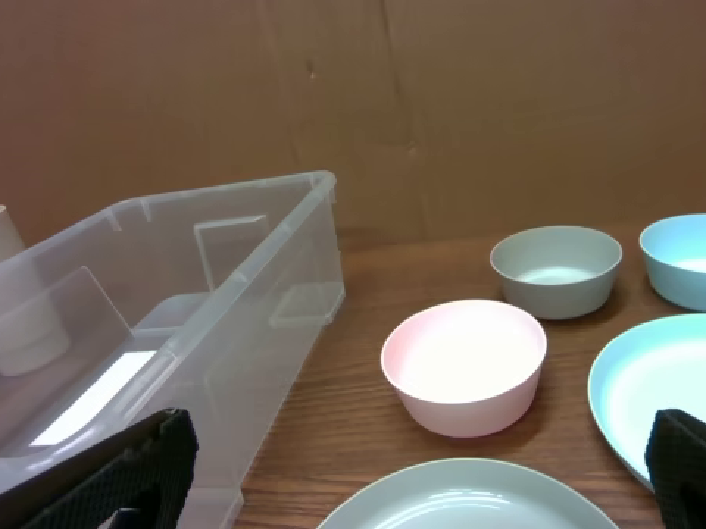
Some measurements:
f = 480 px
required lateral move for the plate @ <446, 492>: Right.
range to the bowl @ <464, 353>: 0.393 meters.
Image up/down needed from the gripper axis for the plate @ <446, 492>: Down.
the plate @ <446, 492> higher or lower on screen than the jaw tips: Lower.
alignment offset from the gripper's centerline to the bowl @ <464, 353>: 0.039 meters to the right, 0.160 meters down.
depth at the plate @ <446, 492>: 0.285 meters.
